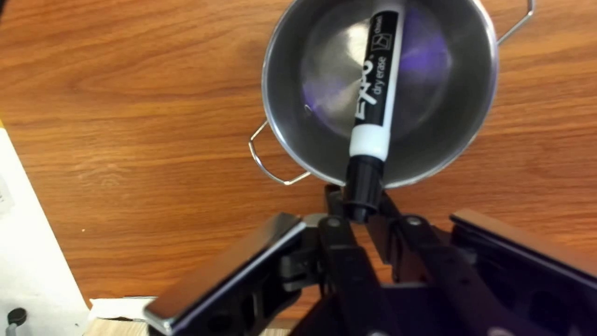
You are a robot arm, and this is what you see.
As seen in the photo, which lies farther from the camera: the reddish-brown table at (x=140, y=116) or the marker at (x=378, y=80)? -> The reddish-brown table
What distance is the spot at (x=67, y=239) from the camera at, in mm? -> 307 millimeters
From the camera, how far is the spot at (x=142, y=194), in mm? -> 277 millimeters
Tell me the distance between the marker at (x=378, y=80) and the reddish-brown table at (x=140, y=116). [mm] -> 180 millimeters
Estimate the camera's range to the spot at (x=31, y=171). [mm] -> 285 millimeters
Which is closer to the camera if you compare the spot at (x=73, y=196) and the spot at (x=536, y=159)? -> The spot at (x=536, y=159)
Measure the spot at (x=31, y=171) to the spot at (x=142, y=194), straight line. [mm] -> 98 millimeters
